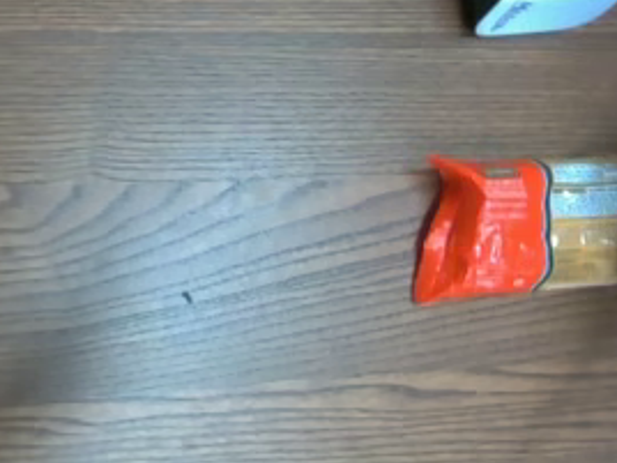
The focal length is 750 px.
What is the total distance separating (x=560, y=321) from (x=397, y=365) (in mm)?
116

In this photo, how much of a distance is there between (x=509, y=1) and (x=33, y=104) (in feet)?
0.93

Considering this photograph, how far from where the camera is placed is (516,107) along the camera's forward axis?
0.51 meters

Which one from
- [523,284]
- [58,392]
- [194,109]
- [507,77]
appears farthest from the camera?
[507,77]

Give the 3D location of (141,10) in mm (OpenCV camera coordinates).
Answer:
(-99, -131, 437)

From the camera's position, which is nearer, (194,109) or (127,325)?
(127,325)

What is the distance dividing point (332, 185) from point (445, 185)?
0.07m

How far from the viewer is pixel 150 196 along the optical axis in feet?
1.40

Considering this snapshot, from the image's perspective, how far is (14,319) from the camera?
15.52 inches

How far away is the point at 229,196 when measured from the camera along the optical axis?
17.45 inches

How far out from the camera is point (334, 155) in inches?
18.44

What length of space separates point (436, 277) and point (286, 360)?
0.11 meters

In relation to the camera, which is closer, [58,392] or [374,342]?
[58,392]

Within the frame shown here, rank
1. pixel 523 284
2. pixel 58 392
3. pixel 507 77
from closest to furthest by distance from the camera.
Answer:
pixel 58 392 < pixel 523 284 < pixel 507 77

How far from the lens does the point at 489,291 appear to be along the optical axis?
0.47 meters

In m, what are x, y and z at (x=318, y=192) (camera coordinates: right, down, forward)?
(0.005, -0.023, 0.462)

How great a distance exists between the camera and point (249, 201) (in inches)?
17.60

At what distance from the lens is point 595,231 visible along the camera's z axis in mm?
489

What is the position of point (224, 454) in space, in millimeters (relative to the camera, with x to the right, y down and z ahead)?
(-49, 129, 426)

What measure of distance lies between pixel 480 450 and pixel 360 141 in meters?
0.20

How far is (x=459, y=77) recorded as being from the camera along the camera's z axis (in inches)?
19.78

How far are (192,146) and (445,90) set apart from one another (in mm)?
169

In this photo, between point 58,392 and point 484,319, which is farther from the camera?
point 484,319
